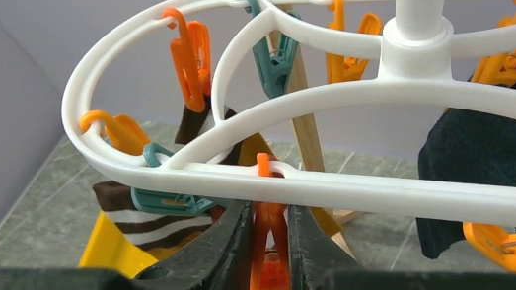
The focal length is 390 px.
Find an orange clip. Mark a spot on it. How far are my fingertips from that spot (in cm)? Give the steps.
Where the fingertips would meet: at (270, 201), depth: about 14.9 cm
Orange clip: at (188, 47), depth: about 21.2 cm
Ahead = object depth - fingertip depth = 21.2 - 14.9 = 6.3 cm
Right of the fingertips: about -4.7 cm
Down from the fingertips: about -7.6 cm
Distance = sqrt(ahead^2 + right^2 + down^2) = sqrt(6.3^2 + (-4.7)^2 + (-7.6)^2) = 10.9 cm
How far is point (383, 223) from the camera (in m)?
0.606
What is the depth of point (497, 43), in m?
0.140
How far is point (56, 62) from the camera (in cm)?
78.7
